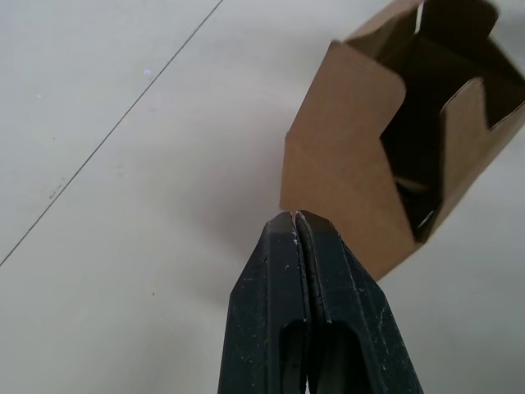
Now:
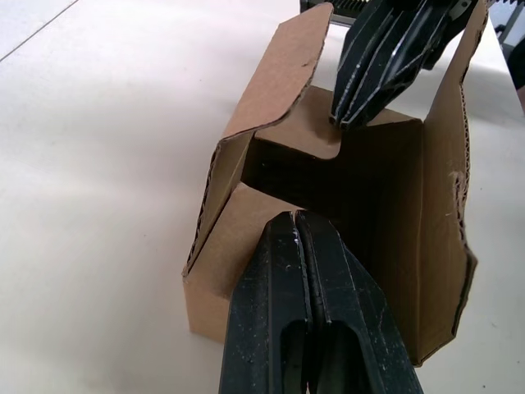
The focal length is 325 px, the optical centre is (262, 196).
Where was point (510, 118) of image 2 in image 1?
out of view
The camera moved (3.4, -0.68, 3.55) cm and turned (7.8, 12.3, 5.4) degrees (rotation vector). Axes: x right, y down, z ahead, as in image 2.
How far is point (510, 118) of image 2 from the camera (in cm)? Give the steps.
In image 1: out of view, so can't triangulate
Estimated depth ~ 27.5 cm
